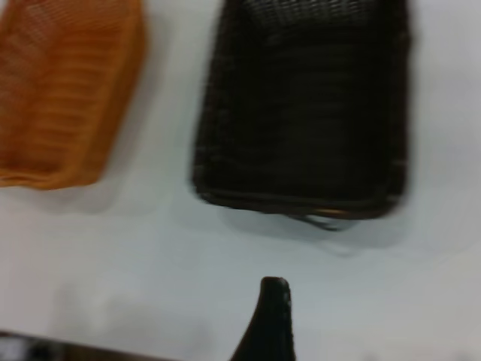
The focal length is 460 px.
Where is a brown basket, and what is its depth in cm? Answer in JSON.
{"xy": [72, 53], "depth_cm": 71.0}
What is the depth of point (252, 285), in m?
0.522
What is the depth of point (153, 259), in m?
0.563
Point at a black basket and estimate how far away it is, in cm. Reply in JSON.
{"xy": [303, 135], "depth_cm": 56.3}
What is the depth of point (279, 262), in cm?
52.3
